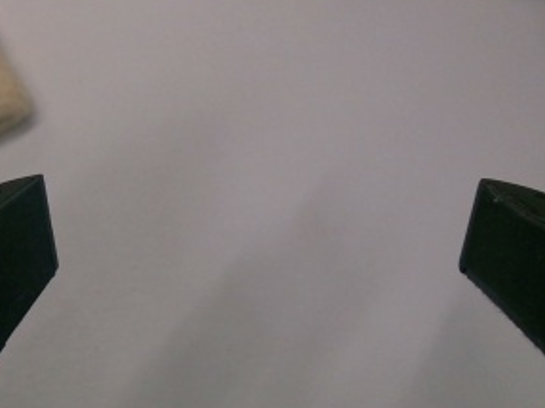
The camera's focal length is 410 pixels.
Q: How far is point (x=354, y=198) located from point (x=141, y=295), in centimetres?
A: Looks like 9.7 cm.
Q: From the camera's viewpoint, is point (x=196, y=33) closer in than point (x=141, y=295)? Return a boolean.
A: false
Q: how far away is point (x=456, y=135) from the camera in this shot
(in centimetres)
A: I'd estimate 19.9 cm.
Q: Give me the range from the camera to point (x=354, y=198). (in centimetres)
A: Somewhere near 18.1 cm.
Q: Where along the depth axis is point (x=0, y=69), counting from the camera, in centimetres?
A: That's 19.1 cm.
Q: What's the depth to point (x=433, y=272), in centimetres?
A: About 16.7 cm from the camera.
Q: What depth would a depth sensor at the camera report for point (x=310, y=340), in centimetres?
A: I'd say 15.2 cm.
